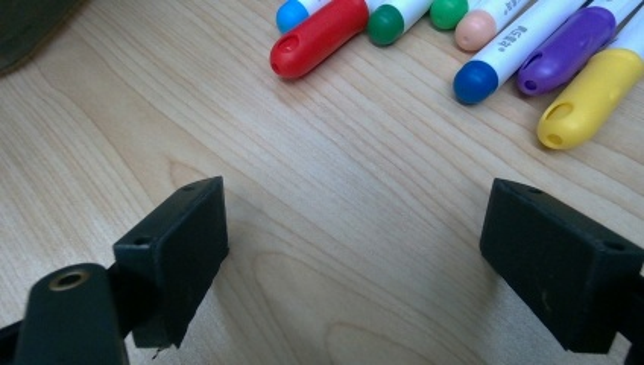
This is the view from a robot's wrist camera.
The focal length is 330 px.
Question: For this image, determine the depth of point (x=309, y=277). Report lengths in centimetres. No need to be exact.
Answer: ~10 cm

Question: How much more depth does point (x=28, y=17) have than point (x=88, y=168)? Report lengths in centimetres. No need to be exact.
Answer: ~3 cm

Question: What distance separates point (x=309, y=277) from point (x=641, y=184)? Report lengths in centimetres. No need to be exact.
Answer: ~12 cm

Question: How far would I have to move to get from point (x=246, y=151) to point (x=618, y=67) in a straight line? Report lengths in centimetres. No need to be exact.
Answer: ~13 cm

